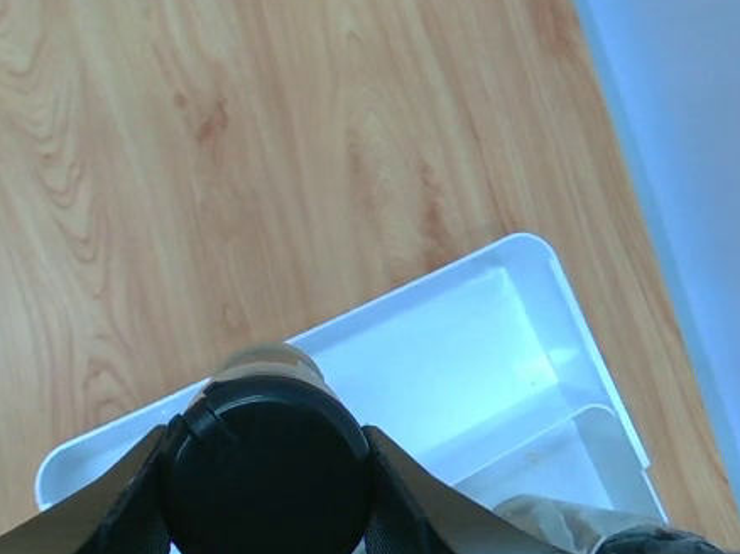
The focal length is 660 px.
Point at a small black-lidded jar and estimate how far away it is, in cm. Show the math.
Position in the image: (266, 483)
Endpoints: (176, 546), (350, 415)
Size in the image = √((350 - 176)² + (546 - 415)²) = 218 px
True size ≈ 3.9 cm
Distance from the camera = focal length × true size / size in the image = 660 × 3.9 / 218 = 11.8 cm
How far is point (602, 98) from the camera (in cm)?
39.4
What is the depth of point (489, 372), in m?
0.359
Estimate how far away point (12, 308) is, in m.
0.314
